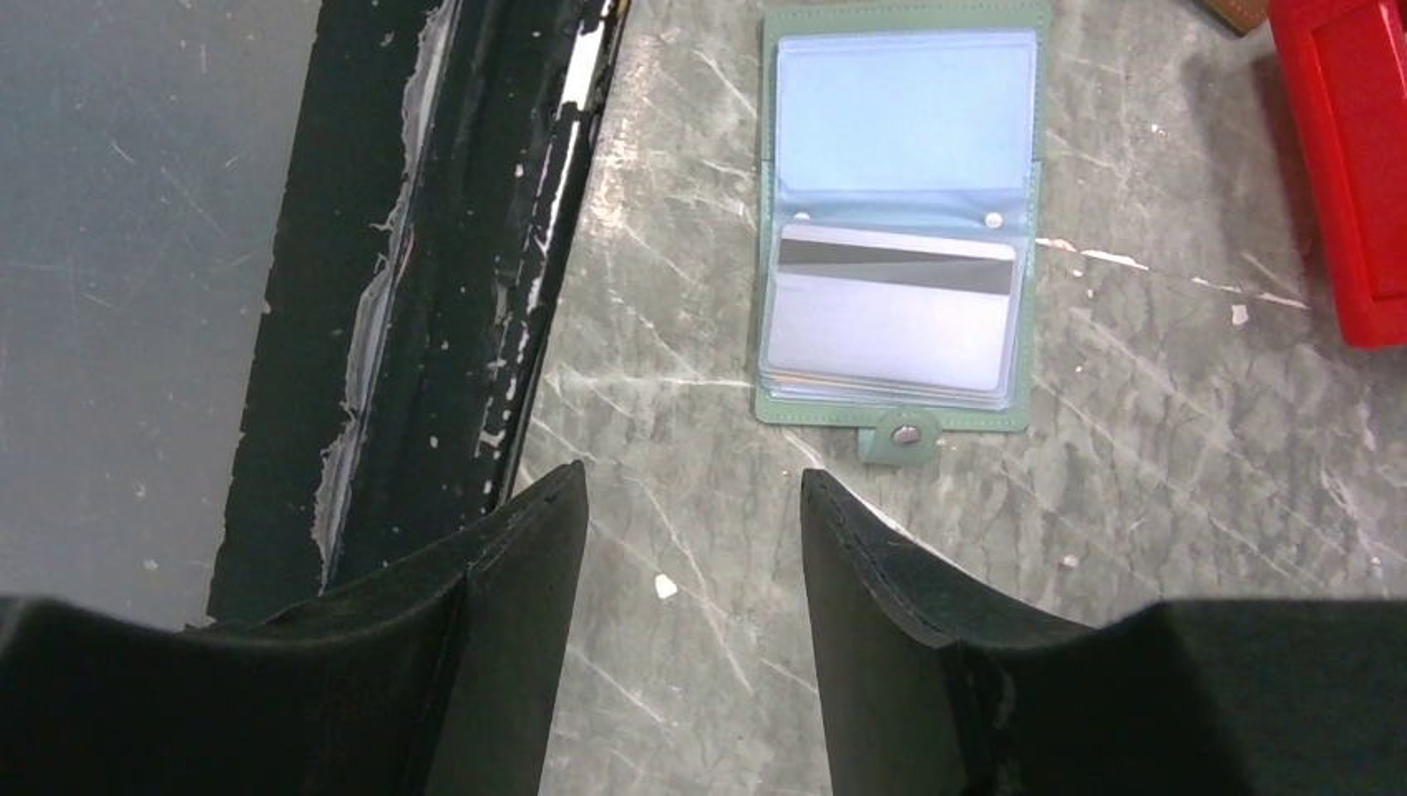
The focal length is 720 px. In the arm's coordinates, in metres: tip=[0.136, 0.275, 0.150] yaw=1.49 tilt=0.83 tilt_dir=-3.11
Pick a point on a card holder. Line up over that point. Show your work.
Card holder: at (901, 83)
Where the gripper would land: (744, 424)
Error right in the picture ≈ 0.059 m
Error up in the picture ≈ 0.128 m
Picture right, in the arm's axes = (cos(yaw), sin(yaw)) = (cos(1.49), sin(1.49)) = (0.081, 0.997)
Picture up, in the arm's axes = (-sin(yaw), cos(yaw)) = (-0.997, 0.081)
Move = error right × picture right + error up × picture up = 0.059 × (0.081, 0.997) + 0.128 × (-0.997, 0.081) = (-0.123, 0.069) m
Goal = tip + move = (0.136, 0.275) + (-0.123, 0.069) = (0.013, 0.344) m
Distance to move = √((-0.123)² + 0.069²) = 0.141 m
Already lined up (within 0.02 m)? 0.141 ≥ 0.02, so no
